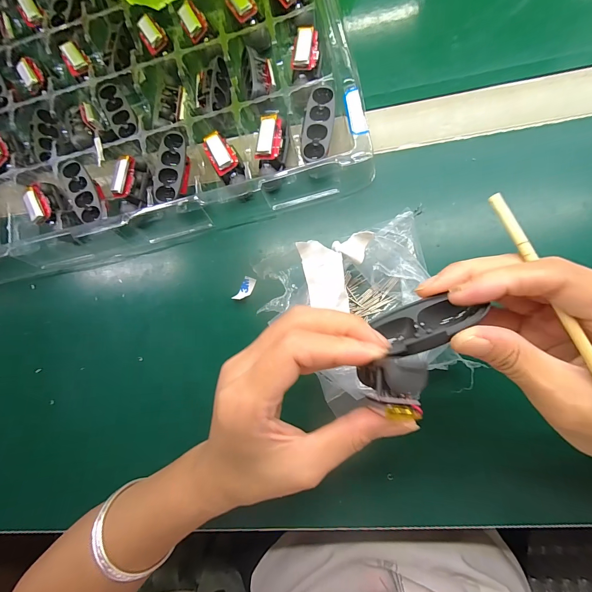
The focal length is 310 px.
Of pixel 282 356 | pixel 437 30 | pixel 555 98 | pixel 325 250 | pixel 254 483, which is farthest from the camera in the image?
pixel 437 30

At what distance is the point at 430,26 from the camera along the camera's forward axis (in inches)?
11.28

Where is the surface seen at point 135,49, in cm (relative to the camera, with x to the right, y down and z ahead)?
(-15.6, -24.0, 30.5)

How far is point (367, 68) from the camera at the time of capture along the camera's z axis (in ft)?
0.923

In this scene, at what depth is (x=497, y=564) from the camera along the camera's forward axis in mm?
313

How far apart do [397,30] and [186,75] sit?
0.650 feet

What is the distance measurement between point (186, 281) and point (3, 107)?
249 millimetres

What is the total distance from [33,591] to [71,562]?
0.037 metres

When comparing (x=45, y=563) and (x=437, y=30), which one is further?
(x=437, y=30)

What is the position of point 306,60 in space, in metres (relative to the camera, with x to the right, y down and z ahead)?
(0.009, -0.196, 0.261)

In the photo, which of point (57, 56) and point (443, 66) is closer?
point (443, 66)

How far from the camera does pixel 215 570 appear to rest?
779mm

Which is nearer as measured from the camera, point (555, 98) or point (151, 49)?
point (555, 98)

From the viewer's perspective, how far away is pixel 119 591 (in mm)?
215

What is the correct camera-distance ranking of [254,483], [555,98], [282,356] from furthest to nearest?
[555,98] > [254,483] > [282,356]

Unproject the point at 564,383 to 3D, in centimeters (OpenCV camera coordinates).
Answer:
(12.0, 3.9, 13.9)

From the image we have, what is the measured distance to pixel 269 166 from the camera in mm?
266

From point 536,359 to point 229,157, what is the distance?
9.78 inches

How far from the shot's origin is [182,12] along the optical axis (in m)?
0.287

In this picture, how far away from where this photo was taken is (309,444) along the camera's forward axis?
162mm

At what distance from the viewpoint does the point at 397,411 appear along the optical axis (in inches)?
5.51

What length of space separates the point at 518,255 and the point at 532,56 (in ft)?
0.764

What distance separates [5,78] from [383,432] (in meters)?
0.470
